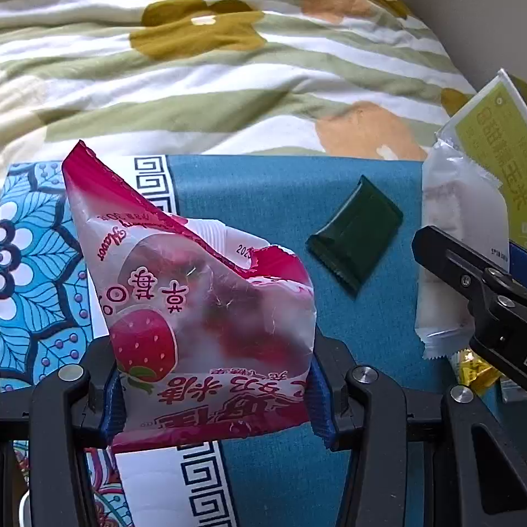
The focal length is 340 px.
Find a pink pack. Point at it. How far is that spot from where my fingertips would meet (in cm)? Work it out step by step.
Where the fingertips would meet: at (218, 312), depth: about 13.1 cm
Pink pack: at (211, 339), depth: about 8.6 cm
Forward = object depth - fingertip depth = 8.6 - 13.1 = -4.5 cm
Right of the fingertips: about -0.2 cm
Down from the fingertips: about -0.4 cm
Straight-line distance = sqrt(forward^2 + right^2 + down^2) = sqrt((-4.5)^2 + (-0.2)^2 + (-0.4)^2) = 4.5 cm
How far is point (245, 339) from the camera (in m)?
0.09
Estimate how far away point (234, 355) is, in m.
0.09
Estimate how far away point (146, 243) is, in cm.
8.5
